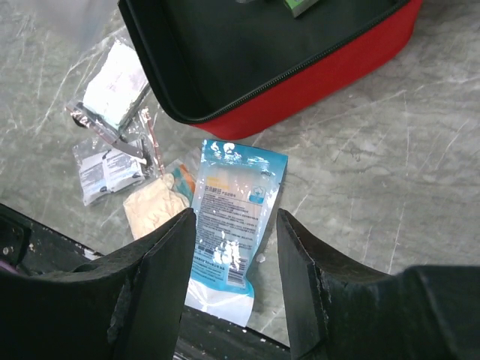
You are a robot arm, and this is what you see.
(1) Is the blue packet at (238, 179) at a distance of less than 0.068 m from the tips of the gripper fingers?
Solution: no
